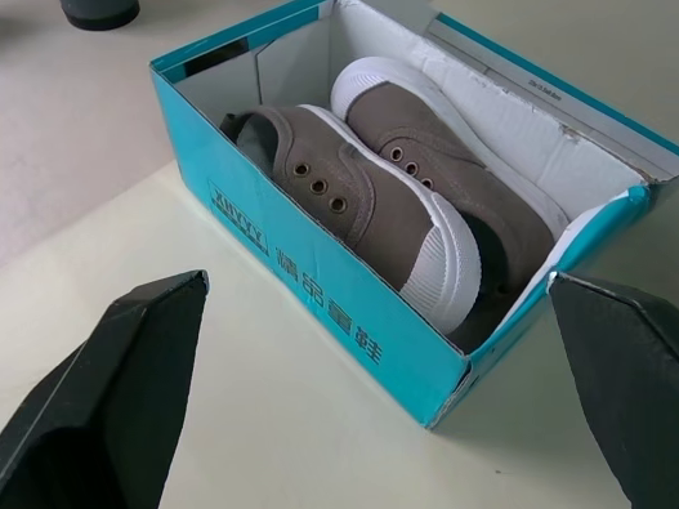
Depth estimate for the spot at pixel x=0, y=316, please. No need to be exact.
Looks like 27 cm.
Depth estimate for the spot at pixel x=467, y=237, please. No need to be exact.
Looks like 23 cm.
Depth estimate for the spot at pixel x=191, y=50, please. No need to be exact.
Looks like 27 cm.
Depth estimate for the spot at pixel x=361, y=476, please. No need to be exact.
Looks like 22 cm.
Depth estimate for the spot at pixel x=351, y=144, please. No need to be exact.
Looks like 26 cm.
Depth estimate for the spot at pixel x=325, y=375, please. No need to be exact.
Looks like 25 cm.
